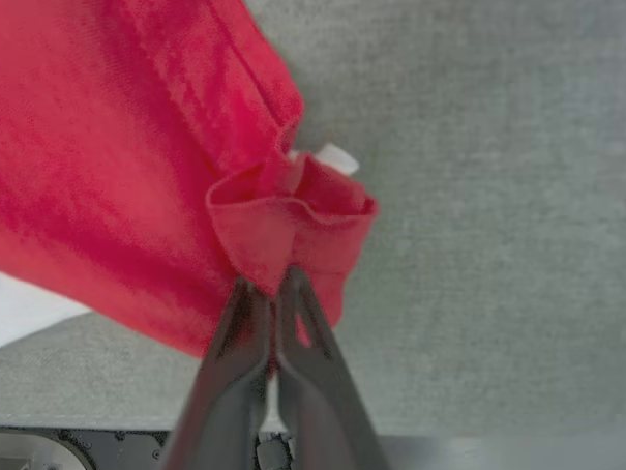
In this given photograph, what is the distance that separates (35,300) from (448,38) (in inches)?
4.49

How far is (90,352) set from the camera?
136 mm

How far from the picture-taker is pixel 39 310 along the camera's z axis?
122 mm

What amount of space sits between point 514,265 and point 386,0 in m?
0.066

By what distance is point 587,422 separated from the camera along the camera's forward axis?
13.6 centimetres

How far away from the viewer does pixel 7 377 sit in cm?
13.9

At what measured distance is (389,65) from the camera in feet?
0.360

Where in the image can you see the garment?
(292, 216)

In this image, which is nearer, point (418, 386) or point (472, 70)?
point (472, 70)

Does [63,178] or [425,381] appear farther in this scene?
[425,381]

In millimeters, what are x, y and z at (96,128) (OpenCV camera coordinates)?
(-49, -24, 110)

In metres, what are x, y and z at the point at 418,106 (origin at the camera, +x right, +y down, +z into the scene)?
(0.022, -0.028, 0.112)

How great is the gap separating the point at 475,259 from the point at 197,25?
0.268 feet

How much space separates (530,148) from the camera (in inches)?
4.52

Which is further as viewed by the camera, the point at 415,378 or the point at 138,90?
the point at 415,378

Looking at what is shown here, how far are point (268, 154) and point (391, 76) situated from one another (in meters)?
0.031

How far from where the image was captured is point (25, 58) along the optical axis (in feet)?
0.351

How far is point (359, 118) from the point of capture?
113 mm
